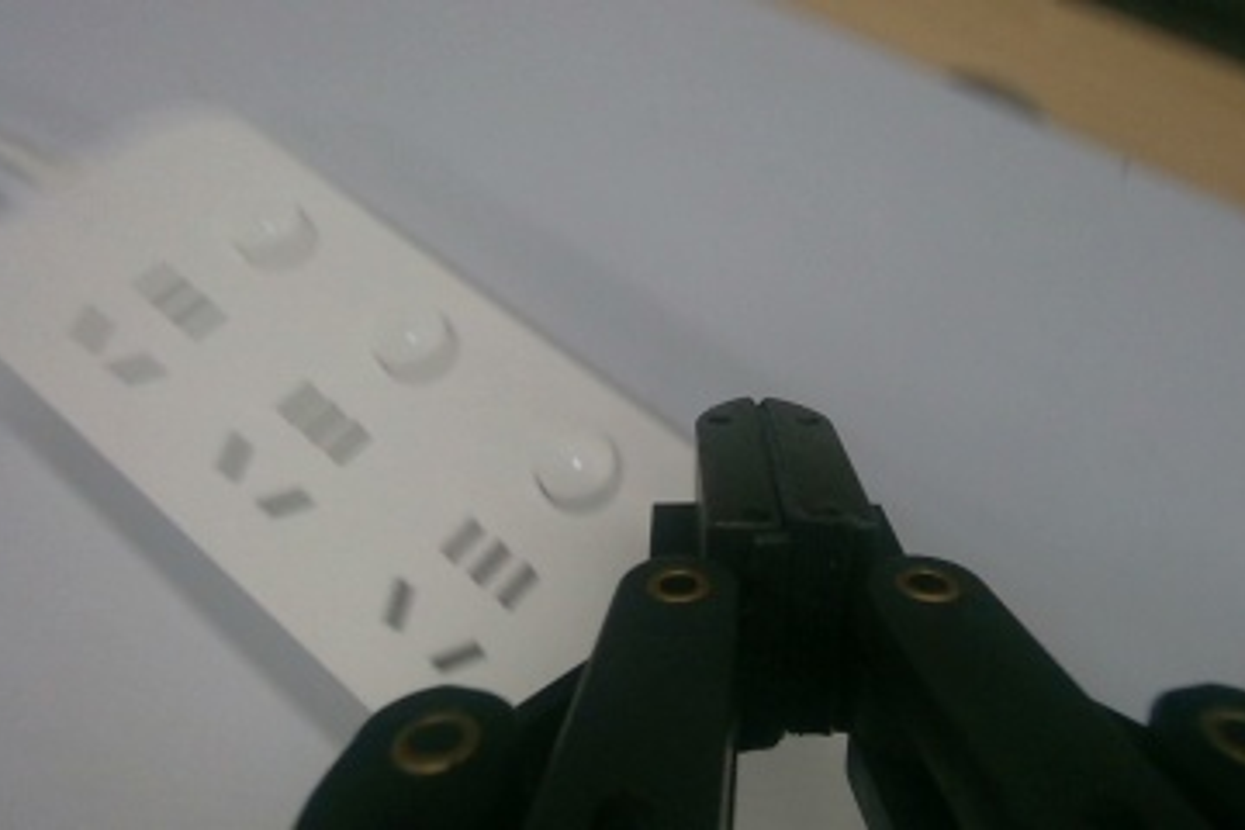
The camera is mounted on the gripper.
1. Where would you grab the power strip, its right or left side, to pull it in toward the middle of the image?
right
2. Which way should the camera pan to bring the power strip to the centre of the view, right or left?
left
